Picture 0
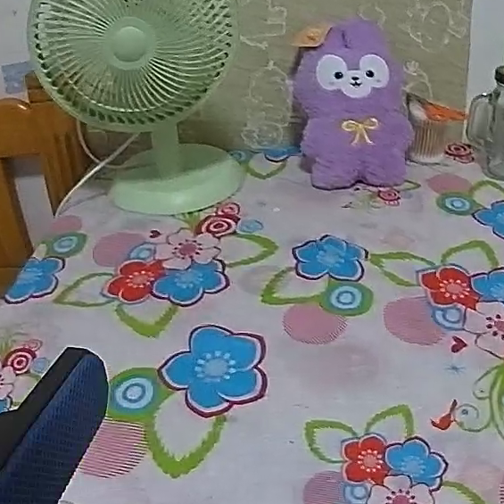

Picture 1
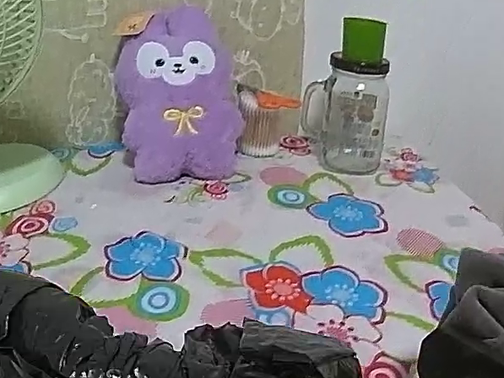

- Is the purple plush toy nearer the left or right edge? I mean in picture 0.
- Right
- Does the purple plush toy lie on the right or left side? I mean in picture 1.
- Left
